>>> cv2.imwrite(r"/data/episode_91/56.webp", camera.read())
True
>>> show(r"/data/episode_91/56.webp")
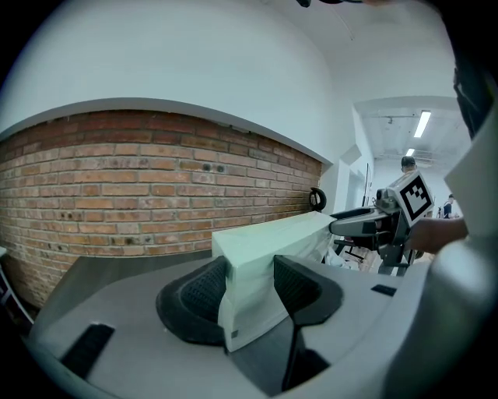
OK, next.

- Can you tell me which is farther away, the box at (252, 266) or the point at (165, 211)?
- The point at (165, 211).
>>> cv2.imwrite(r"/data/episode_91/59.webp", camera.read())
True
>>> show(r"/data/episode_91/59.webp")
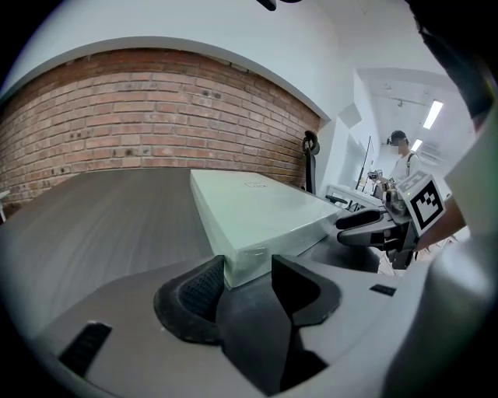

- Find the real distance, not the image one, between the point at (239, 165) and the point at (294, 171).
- Around 61cm.
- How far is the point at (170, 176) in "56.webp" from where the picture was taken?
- Around 47cm.
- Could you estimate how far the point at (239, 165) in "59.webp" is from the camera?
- Around 79cm.
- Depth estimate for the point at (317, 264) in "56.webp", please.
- Around 7cm.
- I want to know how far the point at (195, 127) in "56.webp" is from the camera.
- Around 48cm.
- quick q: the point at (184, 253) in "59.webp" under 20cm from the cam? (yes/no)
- Yes.
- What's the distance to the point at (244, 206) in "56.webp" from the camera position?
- Around 70cm.
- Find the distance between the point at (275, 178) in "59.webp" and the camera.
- Around 101cm.
